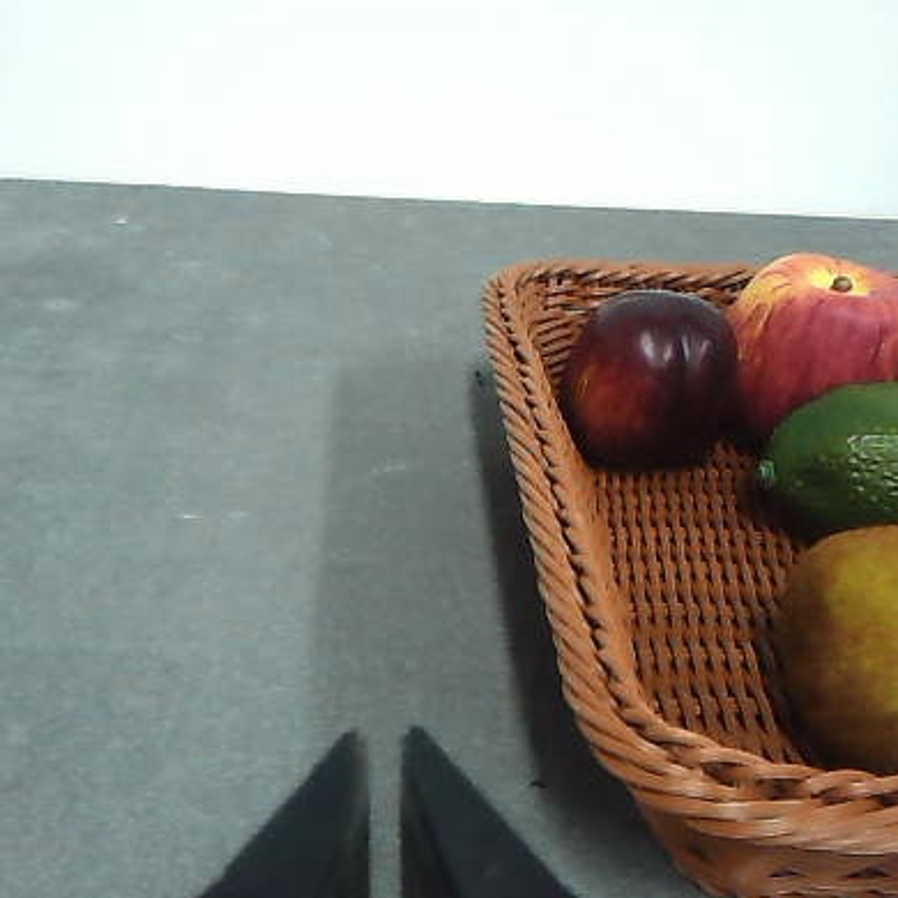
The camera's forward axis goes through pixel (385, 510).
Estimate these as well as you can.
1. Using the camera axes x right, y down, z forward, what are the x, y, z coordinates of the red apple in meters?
[0.153, -0.062, 0.365]
